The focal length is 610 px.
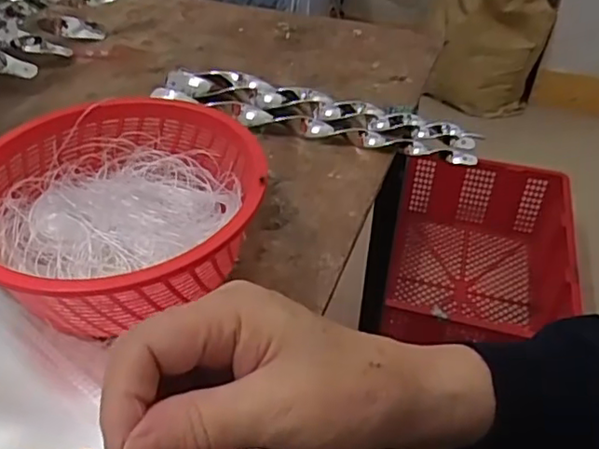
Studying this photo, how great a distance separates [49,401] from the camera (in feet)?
1.07

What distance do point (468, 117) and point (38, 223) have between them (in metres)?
1.70

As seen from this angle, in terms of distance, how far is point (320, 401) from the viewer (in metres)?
0.21

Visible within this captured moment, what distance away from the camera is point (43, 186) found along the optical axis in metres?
0.41

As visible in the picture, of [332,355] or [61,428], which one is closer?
[332,355]

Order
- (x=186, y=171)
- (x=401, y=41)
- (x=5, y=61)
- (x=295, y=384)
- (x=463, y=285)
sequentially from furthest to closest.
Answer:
1. (x=463, y=285)
2. (x=401, y=41)
3. (x=5, y=61)
4. (x=186, y=171)
5. (x=295, y=384)

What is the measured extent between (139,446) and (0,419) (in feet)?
0.54

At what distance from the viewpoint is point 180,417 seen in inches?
8.25

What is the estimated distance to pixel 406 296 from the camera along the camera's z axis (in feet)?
4.56

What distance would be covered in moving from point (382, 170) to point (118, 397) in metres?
0.34

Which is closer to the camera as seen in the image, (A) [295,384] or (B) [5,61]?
(A) [295,384]

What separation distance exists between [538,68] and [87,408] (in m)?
1.86

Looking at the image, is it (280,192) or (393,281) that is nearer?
(280,192)

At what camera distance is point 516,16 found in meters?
1.81

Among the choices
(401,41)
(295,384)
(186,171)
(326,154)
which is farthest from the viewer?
(401,41)

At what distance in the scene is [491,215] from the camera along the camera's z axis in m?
1.49

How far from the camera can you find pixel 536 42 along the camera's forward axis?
1.84 m

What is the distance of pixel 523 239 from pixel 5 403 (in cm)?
135.3

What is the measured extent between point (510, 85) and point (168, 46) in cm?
148.3

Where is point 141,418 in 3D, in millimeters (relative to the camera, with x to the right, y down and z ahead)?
(-54, 66, 207)

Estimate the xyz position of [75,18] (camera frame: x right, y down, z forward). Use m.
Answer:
(-0.253, -0.234, 0.672)

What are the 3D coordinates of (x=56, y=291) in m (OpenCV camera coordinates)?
(-0.118, 0.032, 0.292)

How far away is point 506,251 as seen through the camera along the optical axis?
147.4 cm
